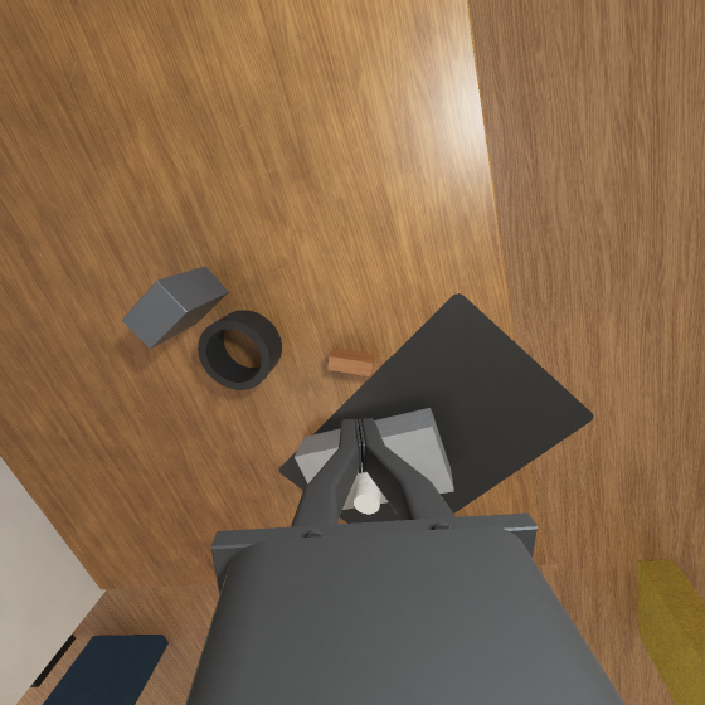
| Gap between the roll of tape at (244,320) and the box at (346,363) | 7.2 cm |
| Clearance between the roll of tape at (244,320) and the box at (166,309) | 1.9 cm |
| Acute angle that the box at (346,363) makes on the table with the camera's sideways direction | 6° |
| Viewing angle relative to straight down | 24° |
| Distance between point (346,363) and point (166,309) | 21.8 cm |
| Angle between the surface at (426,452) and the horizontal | 0° |
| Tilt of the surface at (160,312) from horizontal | 0° |
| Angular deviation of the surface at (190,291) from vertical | 0° |
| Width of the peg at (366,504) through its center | 3.4 cm |
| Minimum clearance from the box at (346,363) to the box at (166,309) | 15.9 cm |
